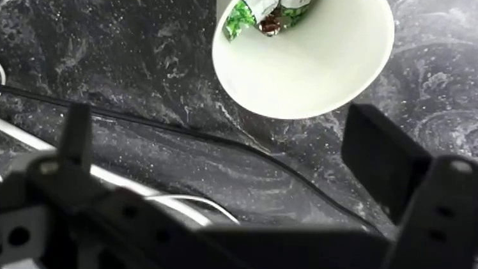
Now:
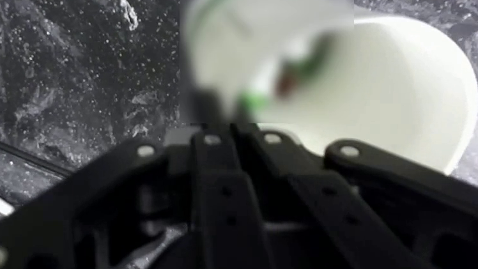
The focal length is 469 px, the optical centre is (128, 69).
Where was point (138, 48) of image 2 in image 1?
out of view
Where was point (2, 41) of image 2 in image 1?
[29, 4]
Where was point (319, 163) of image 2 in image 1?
on the gripper
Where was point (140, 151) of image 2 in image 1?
on the gripper
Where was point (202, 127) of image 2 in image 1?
on the gripper
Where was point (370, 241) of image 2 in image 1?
on the gripper
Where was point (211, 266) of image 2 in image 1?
on the gripper
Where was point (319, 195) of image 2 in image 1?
on the gripper
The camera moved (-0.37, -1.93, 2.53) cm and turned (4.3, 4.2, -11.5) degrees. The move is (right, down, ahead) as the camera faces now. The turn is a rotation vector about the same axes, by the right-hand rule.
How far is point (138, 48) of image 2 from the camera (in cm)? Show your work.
Same point in image 1: out of view, so can't triangulate
Estimated depth ≈ 31.5 cm
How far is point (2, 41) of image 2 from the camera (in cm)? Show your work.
Same point in image 1: (29, 4)
Lens distortion: small
With the camera's turn undone = (29, 4) rotated by (-4.3, -4.2, 11.5) degrees = (5, 17)
Parallax in y = 17 - 41 = -24 px
Pixels from centre = 17 - 69 = -52 px
Depth = (focal length × move down - pixels from centre × move ahead) / parallax = (469 × (-1.93) - (-52) × 2.53) / (-24) = (-905.17 - (-131.56)) / (-24) = -773.61 / (-24) = 32.2 cm
